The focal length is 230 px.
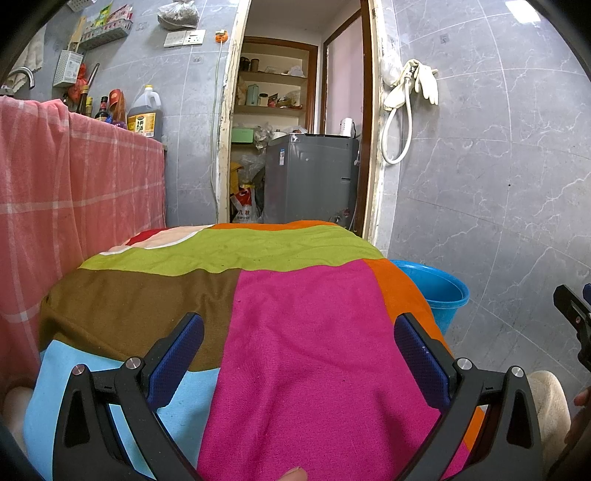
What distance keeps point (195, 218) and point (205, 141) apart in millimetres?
303

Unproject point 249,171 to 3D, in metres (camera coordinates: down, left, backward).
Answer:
(-0.647, 0.395, -1.788)

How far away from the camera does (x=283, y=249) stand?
38.1 centimetres

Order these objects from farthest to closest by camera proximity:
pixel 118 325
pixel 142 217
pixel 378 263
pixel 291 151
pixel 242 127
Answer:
1. pixel 242 127
2. pixel 291 151
3. pixel 142 217
4. pixel 378 263
5. pixel 118 325

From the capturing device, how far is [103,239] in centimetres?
30.4

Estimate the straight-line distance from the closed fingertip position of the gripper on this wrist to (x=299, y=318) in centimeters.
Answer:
7.8

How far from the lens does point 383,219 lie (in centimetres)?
109.6

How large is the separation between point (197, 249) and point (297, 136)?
1065 millimetres

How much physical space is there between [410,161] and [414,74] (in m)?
0.435

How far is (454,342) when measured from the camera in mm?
714

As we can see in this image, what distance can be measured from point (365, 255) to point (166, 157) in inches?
31.24

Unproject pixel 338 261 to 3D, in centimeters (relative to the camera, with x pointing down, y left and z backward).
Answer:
(1.7, -6.0, -32.2)

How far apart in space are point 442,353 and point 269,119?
2.311 m

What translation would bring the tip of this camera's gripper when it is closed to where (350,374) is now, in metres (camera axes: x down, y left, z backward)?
(0.057, -0.040, -0.014)

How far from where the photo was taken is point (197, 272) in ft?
0.848

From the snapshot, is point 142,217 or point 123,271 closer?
point 123,271

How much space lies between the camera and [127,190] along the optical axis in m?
0.393

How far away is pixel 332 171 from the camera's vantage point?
1.333m

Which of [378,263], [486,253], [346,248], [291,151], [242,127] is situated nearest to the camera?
[378,263]

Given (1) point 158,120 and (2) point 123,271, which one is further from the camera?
(1) point 158,120

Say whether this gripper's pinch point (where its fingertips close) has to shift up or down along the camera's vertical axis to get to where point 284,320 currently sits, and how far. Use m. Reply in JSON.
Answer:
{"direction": "down", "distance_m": 0.029}

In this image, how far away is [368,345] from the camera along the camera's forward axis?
0.578 feet

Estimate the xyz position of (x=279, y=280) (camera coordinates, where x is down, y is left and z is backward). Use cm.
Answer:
(3.7, 2.1, -26.6)

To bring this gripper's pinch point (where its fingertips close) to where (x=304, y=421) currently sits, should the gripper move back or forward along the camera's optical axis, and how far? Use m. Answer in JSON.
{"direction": "back", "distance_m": 0.024}

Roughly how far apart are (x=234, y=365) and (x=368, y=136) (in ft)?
3.801

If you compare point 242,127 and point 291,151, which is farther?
point 242,127

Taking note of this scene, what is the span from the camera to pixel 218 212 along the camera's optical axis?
85.6 cm
